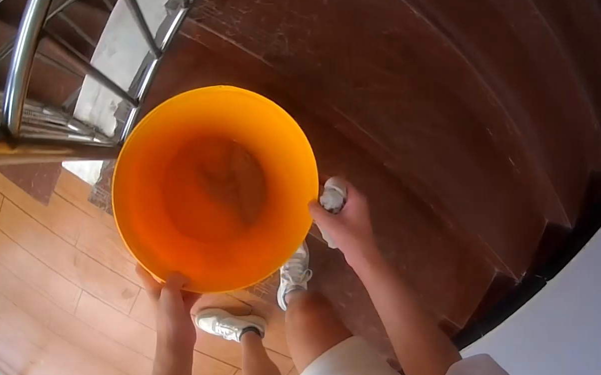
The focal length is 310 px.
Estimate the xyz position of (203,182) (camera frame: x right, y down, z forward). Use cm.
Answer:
(-24.9, -1.7, 76.7)

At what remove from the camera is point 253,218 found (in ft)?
2.658

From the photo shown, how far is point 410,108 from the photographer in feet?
2.748

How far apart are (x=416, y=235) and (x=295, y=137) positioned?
776 mm

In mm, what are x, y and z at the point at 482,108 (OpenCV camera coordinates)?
(586, -275, 847)

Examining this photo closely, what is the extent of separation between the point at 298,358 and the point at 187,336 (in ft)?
0.811

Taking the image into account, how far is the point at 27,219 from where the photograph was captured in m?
0.965

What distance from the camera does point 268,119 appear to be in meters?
0.461

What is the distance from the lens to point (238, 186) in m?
0.771

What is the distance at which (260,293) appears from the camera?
1104mm

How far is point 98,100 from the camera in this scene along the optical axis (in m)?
0.769

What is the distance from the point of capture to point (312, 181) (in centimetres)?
47.7

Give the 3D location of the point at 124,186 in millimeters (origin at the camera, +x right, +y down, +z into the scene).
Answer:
(-266, -9, 412)

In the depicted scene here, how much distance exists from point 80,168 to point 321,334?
95.9 cm

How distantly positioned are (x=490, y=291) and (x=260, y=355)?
1115mm

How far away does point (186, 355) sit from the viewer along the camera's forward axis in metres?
0.352
